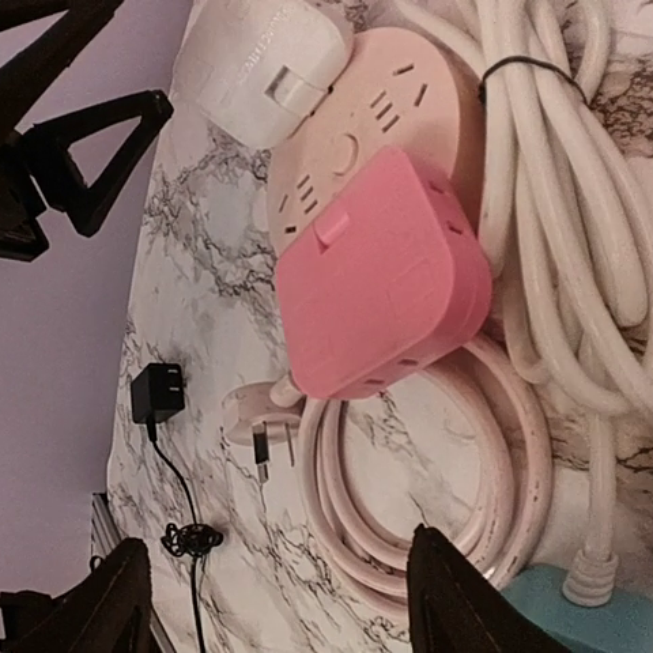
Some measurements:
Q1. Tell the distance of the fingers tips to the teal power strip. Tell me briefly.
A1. 9.0cm in a straight line.

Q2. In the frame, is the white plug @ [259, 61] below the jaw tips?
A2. No.

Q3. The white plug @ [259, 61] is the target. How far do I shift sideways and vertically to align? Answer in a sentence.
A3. Slide 0.5cm left and 10.6cm up.

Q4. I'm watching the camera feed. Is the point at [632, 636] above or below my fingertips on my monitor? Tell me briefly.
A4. In the image, the point at [632, 636] is below the fingertips.

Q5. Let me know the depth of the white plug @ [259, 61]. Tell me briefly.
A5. Roughly 15.7cm from the viewpoint.

